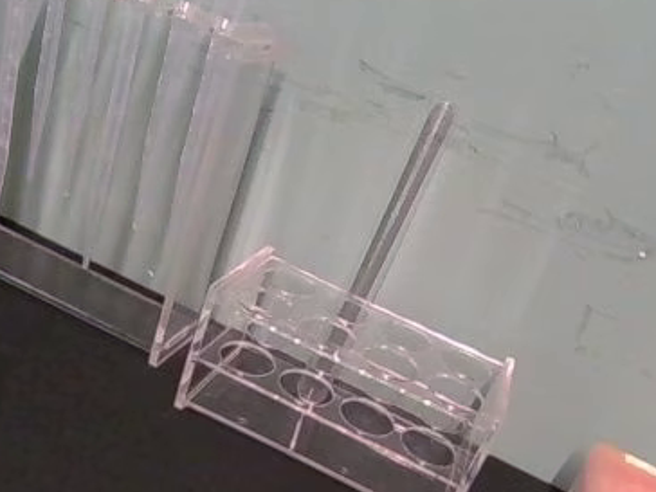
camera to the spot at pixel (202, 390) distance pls about 38.2 cm
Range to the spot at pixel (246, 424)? about 36.9 cm
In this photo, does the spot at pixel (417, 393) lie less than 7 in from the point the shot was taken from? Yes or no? no
